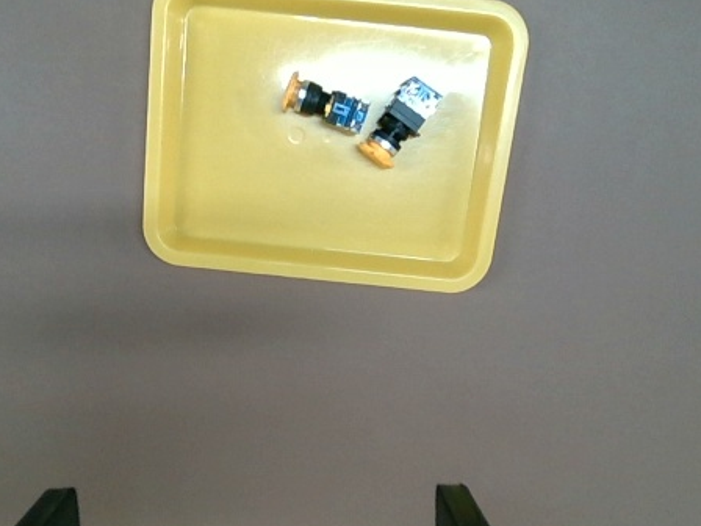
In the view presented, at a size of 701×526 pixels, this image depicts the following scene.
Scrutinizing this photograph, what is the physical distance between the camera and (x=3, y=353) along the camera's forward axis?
60.3cm

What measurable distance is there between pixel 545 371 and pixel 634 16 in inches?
13.62

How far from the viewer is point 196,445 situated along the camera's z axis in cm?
63.5

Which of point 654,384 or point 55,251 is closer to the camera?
point 55,251

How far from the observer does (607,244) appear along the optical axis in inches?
24.20

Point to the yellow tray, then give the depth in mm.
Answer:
[248, 133], 575 mm

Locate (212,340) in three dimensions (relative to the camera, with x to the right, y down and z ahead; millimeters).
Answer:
(-143, 80, 613)

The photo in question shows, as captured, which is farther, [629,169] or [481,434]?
[481,434]

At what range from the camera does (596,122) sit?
1.936 feet

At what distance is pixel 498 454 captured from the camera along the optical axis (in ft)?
2.150

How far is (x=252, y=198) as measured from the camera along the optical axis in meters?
0.587

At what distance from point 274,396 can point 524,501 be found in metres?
0.297

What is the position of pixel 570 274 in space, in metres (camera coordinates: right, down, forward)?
(0.216, 0.012, 0.619)

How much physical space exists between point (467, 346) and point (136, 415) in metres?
0.354

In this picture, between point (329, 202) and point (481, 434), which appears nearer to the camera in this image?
point (329, 202)

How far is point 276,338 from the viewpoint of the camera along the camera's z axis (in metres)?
0.616

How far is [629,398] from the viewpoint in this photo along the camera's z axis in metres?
0.649

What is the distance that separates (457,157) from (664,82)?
7.82 inches
